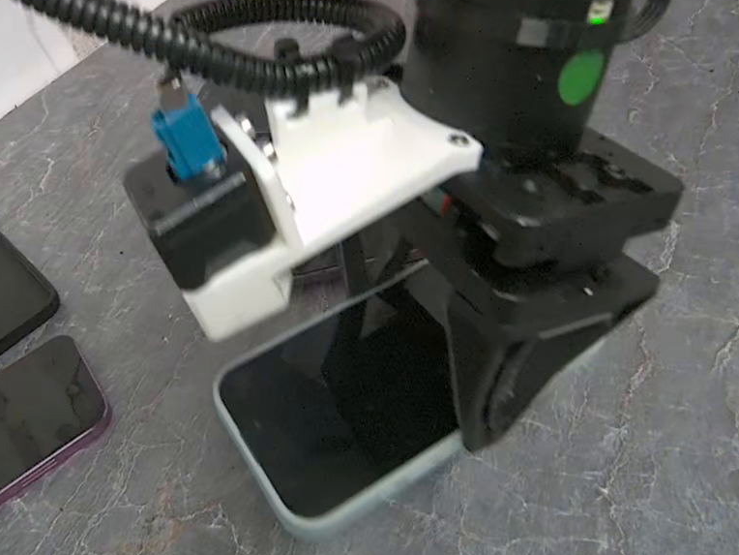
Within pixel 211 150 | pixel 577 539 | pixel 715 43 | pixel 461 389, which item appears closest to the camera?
pixel 211 150

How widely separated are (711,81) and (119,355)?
0.39m

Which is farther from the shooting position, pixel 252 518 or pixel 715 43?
pixel 715 43

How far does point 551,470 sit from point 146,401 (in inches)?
7.47

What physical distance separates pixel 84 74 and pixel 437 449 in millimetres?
511

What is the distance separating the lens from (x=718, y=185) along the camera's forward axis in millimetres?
381

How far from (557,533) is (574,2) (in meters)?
0.18

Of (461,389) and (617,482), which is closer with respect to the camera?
(461,389)

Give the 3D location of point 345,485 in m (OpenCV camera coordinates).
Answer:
(-0.010, 0.066, 0.229)

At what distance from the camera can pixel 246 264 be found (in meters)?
0.17

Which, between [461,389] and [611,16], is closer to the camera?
[611,16]

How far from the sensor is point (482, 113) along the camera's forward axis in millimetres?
189

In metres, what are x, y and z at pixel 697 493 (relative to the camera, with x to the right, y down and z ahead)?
(0.118, 0.074, 0.276)

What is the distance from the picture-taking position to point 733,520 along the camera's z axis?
0.879ft

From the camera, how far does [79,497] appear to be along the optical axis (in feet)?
0.96

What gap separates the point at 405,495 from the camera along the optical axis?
0.28 metres

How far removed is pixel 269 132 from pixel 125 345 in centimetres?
21.4

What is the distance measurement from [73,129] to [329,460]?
0.41 metres

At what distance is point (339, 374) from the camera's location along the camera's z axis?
0.856 feet

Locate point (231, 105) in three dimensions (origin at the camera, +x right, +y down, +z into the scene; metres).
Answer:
(-0.039, -0.045, 0.175)

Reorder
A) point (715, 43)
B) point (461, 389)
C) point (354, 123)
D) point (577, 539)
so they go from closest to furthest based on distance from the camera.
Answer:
point (354, 123) < point (461, 389) < point (577, 539) < point (715, 43)

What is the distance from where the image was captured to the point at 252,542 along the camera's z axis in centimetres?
27.3

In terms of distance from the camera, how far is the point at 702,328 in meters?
0.32
